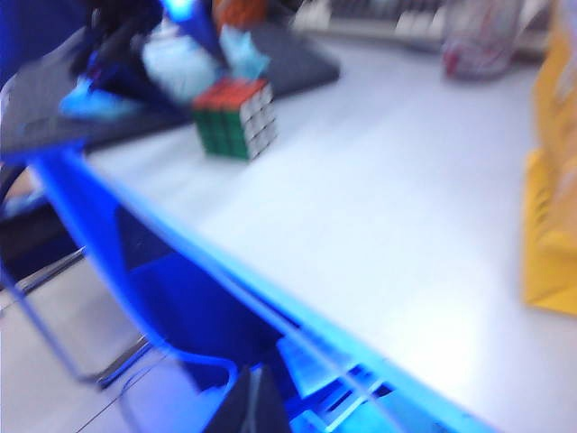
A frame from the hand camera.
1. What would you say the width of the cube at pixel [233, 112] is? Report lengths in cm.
7.7 centimeters
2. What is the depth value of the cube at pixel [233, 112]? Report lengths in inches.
14.5 inches
